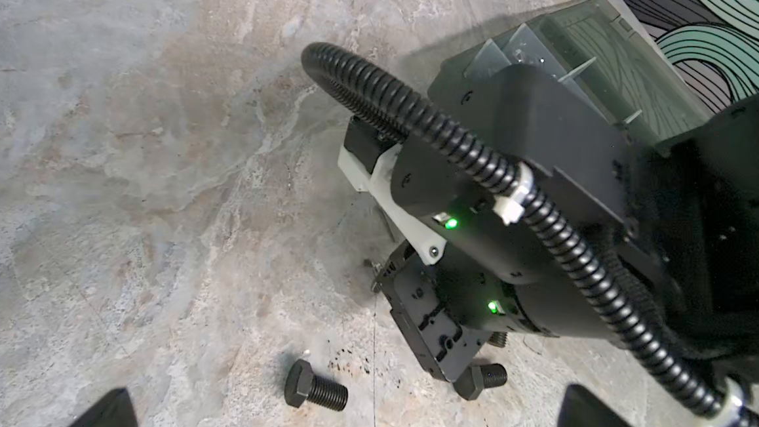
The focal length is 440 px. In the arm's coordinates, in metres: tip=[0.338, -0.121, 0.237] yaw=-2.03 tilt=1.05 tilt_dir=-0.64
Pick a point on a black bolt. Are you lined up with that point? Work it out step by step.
Black bolt: at (307, 389)
Where the gripper would land if lowered straight down: (240, 425)
Error right in the picture ≈ 0.039 m
Error up in the picture ≈ 0.019 m
Picture right, in the arm's axes = (cos(yaw), sin(yaw)) = (cos(-2.03), sin(-2.03)) = (-0.443, -0.896)
Picture up, in the arm's axes = (-sin(yaw), cos(yaw)) = (0.896, -0.443)
Move = error right × picture right + error up × picture up = 0.039 × (-0.443, -0.896) + 0.019 × (0.896, -0.443) = (0.000, -0.043) m
New position = tip + move = (0.338, -0.121) + (0.000, -0.043) = (0.338, -0.164) m
Distance to move = √(0.000² + (-0.043)²) = 0.043 m
Lined up (within 0.02 m)? 0.043 ≥ 0.02, so no
